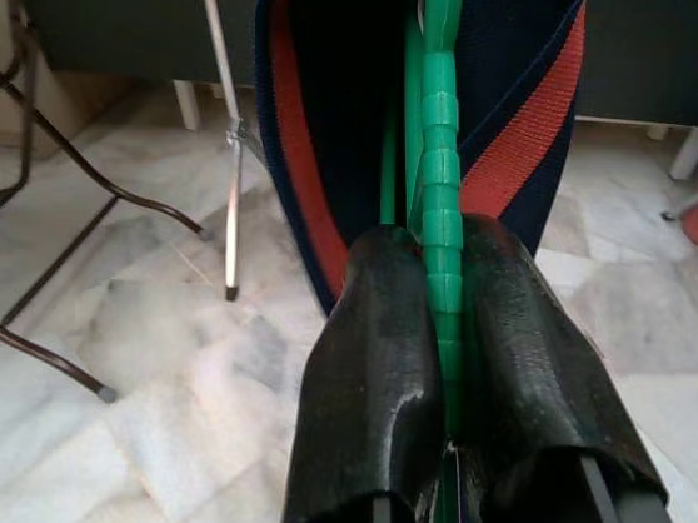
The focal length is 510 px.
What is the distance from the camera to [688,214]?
1228mm

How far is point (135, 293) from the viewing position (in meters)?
1.119

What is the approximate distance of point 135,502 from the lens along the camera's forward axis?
0.805m

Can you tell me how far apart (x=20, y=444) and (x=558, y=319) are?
105.2 centimetres

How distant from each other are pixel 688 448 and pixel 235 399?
79.5 cm

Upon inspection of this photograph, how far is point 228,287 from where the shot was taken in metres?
1.096

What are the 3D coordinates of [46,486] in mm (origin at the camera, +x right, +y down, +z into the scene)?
(-492, 366, 827)

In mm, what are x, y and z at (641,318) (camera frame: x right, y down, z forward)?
(618, 121, 1056)

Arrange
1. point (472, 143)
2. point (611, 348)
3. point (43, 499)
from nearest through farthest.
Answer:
1. point (472, 143)
2. point (43, 499)
3. point (611, 348)

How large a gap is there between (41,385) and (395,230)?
3.541 feet

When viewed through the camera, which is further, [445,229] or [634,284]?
[634,284]

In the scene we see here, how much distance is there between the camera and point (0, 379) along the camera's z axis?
967mm

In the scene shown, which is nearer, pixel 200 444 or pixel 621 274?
pixel 200 444

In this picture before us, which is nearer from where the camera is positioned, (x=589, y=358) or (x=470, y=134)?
(x=589, y=358)

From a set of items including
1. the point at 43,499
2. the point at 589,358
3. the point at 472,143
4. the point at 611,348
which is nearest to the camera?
the point at 589,358

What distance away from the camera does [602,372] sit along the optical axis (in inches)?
2.41

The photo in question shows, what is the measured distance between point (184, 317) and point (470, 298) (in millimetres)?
1072

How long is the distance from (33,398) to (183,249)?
442mm

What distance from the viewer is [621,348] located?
1.000 meters

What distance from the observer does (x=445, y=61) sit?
82mm

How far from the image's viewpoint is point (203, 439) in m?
0.876

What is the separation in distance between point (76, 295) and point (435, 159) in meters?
1.209

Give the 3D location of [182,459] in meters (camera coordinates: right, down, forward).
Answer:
(-0.281, 0.334, 0.852)
